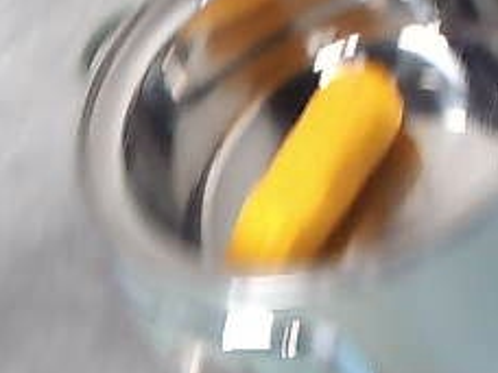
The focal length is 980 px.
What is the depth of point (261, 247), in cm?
43.8
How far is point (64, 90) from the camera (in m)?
0.69
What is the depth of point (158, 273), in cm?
37.8
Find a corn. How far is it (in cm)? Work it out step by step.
Position in the image: (315, 162)
Edge pixels: (280, 148), (359, 199)
Size in the image = √((359 - 280)² + (199 - 148)²) = 94 px
Physical size ≈ 4.4 cm
Distance = focal length · physical size / size in the image = 980 · 4.4 / 94 = 45.9 cm
